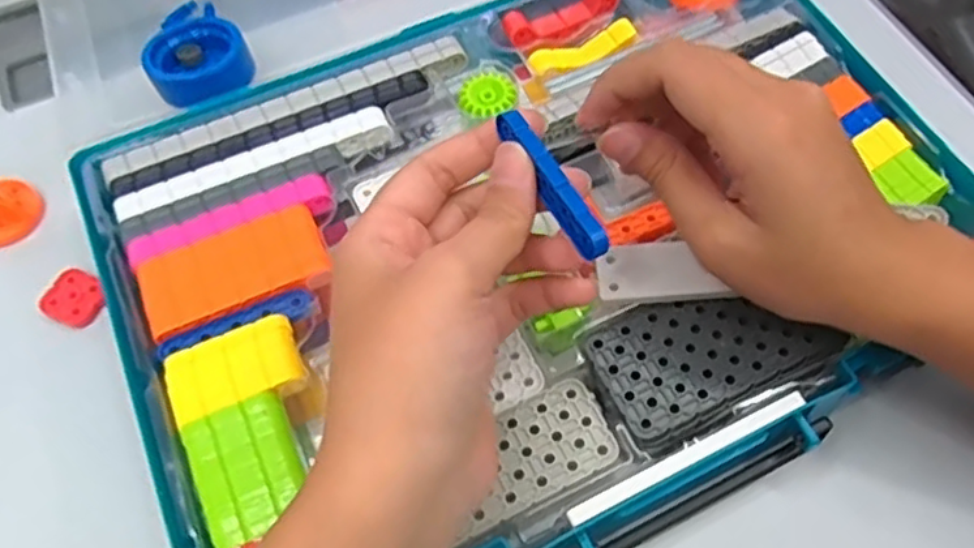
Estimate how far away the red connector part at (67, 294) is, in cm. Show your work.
Endpoints: (90, 273), (56, 323)
Actual span ≈ 2.8 cm
Span in pixels = √((90 - 56)² + (323 - 273)²) = 60 px
Focal length ≈ 770 px
Depth = focal length × actual span / span in pixels = 770 × 2.8 / 60 = 35.9 cm
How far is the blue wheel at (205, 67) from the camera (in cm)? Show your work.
Endpoints: (149, 80), (246, 41)
Actual span ≈ 5.3 cm
Span in pixels = √((246 - 149)² + (80 - 41)²) = 105 px
Depth = focal length × actual span / span in pixels = 770 × 5.3 / 105 = 38.9 cm
